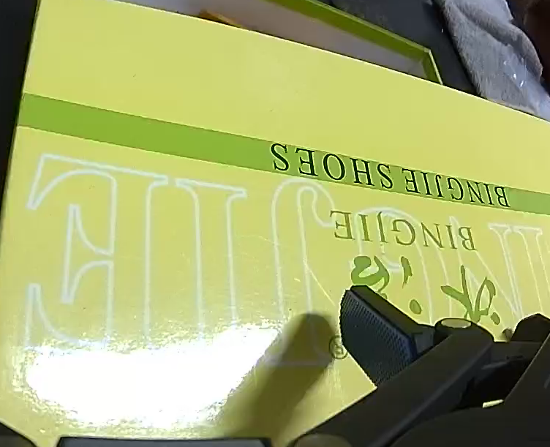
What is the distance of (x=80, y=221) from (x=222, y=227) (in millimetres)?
42

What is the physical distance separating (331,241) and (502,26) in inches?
28.04

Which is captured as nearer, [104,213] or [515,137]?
[104,213]

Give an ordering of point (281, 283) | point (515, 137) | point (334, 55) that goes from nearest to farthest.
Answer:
point (281, 283)
point (334, 55)
point (515, 137)

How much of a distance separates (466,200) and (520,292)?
0.149ft

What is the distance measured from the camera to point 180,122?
169 millimetres

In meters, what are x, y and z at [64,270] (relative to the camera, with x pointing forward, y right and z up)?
(0.133, -0.054, -0.013)

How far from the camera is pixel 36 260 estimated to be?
13.1 cm

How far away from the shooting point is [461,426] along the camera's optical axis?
7.3 centimetres

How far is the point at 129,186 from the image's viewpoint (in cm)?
15.2

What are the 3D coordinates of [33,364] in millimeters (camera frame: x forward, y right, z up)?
(119, -56, -35)

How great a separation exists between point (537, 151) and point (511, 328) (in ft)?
0.345

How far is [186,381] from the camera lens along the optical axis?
0.136 metres

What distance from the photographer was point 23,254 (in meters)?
0.130

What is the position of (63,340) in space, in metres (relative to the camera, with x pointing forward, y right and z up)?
(0.125, -0.051, -0.030)

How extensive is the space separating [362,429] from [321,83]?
153 mm

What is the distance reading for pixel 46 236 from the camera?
0.135m

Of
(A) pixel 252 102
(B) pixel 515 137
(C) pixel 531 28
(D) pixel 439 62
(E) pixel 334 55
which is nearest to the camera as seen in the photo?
(A) pixel 252 102

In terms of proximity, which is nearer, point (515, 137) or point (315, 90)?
point (315, 90)

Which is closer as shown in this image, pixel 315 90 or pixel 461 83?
pixel 315 90

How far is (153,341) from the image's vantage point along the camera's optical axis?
137 mm

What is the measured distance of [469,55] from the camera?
66.5 cm

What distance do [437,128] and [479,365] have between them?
5.75 inches
